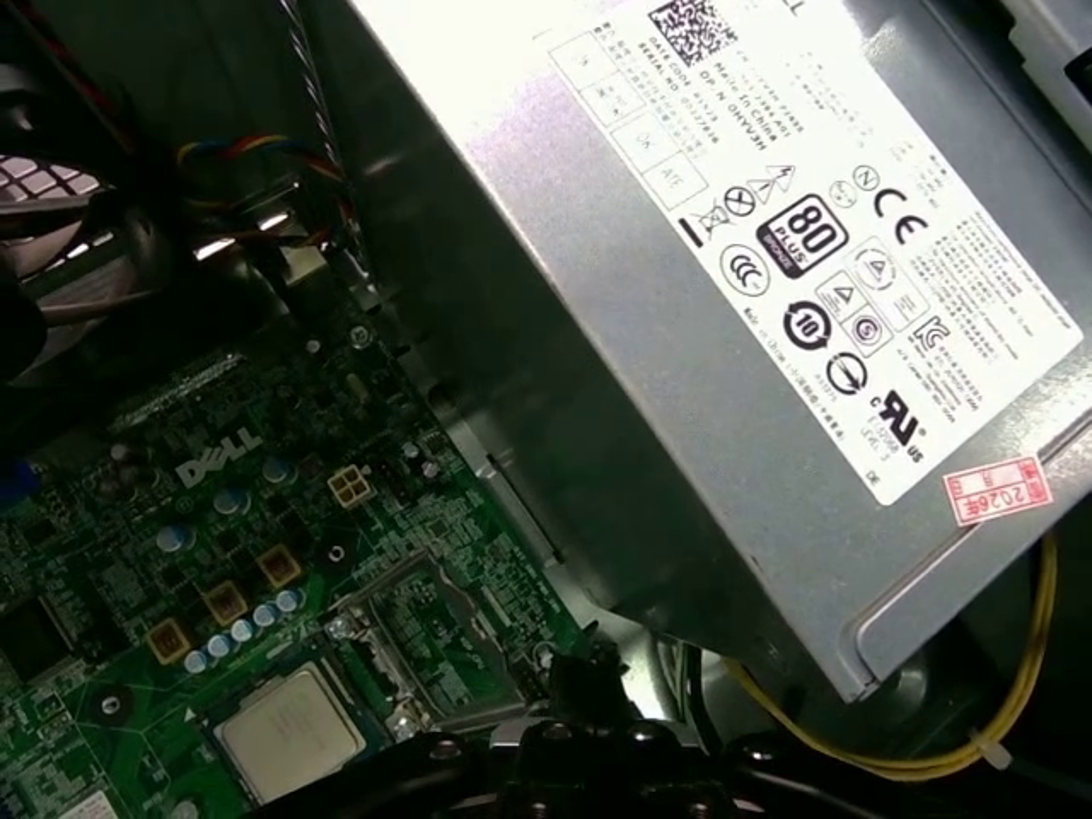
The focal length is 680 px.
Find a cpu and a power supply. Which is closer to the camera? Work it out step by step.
Cpu: pixel (292, 732), depth ≈ 19.6 cm
Power supply: pixel (768, 256), depth ≈ 9.2 cm
Comparison: 9.2 < 19.6
Closer: power supply
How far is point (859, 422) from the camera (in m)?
0.089
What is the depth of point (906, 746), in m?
0.233
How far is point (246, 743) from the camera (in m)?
0.194
